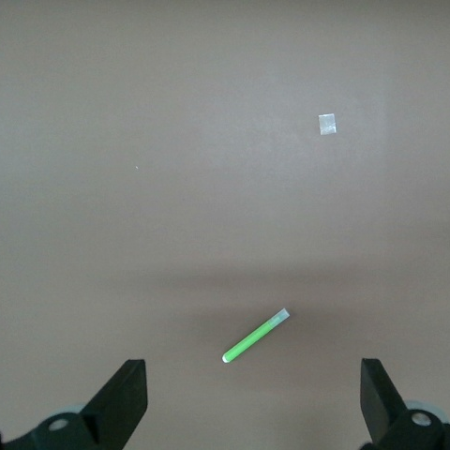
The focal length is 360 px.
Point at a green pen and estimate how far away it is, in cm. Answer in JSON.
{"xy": [265, 328], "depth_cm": 58.7}
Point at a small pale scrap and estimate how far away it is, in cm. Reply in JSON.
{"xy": [327, 119], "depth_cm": 56.0}
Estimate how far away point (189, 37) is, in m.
0.55
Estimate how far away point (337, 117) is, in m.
0.56
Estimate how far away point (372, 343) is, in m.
0.60
